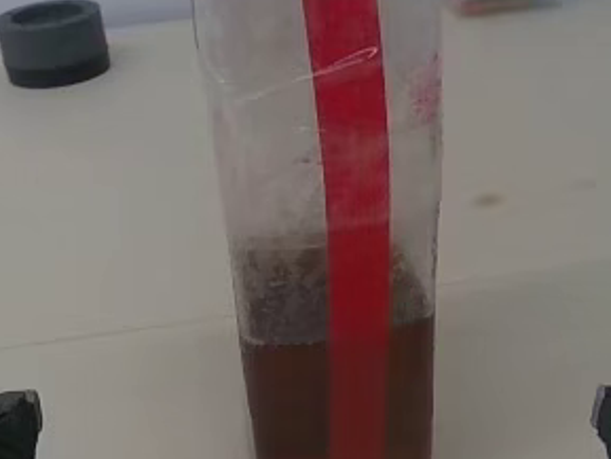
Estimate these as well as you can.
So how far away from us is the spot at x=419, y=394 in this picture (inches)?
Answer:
Depth: 7.2 in.
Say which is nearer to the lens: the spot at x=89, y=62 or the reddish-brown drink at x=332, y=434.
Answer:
Should be the reddish-brown drink at x=332, y=434.
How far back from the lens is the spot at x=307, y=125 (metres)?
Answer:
That's 0.155 m.
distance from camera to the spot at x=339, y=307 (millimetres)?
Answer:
The depth is 170 mm.
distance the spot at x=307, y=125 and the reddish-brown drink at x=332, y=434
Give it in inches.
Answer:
Somewhere around 2.8 in.
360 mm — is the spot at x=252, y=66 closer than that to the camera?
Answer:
yep
